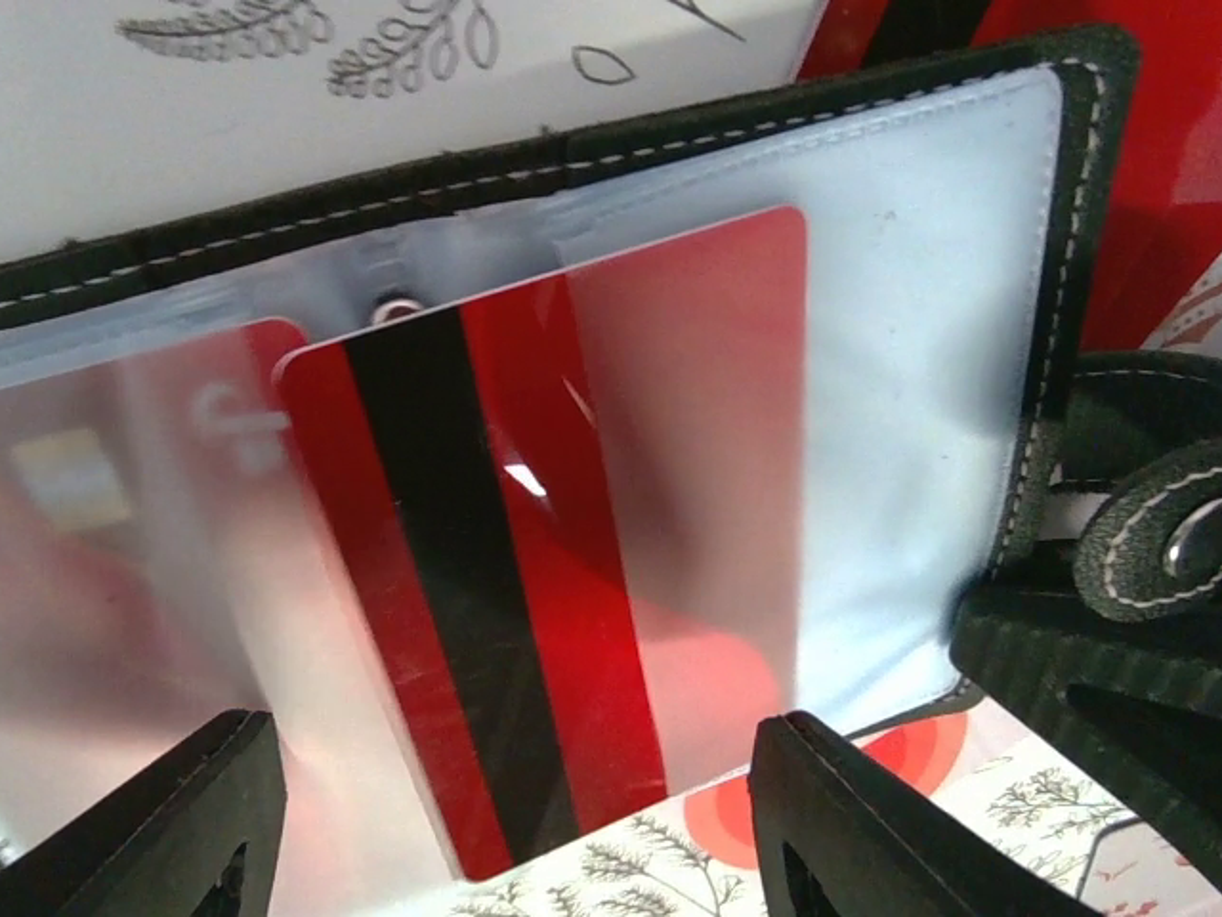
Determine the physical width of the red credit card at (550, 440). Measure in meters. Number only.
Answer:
0.053
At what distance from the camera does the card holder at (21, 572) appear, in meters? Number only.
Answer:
0.085
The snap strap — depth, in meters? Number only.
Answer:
0.101
